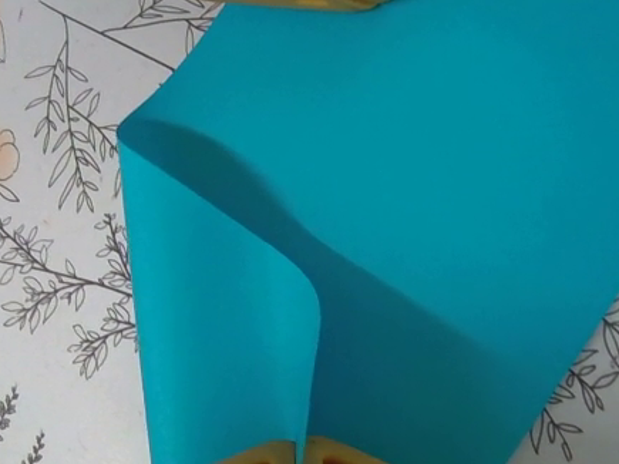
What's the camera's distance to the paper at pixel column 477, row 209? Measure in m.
0.096 metres.

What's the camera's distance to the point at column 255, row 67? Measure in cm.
11.6 centimetres.

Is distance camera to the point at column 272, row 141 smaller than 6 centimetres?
No.

